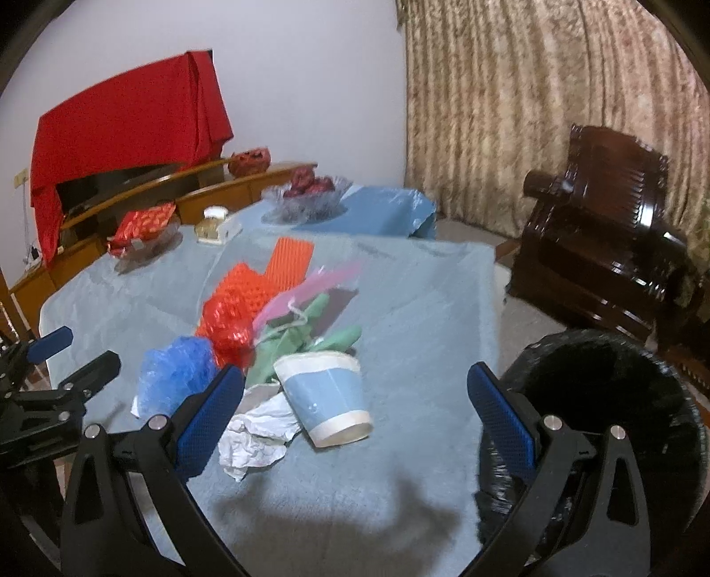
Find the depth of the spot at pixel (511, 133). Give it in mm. 1513 millimetres, roughly.
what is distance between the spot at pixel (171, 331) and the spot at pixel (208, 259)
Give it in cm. It comes to 25.9 centimetres.
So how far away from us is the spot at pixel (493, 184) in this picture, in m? That's 1.816 metres.
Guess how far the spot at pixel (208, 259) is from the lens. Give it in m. Approximately 0.563 metres.
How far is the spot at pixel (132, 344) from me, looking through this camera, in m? Looks like 0.319 metres.
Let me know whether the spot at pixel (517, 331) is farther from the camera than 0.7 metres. yes
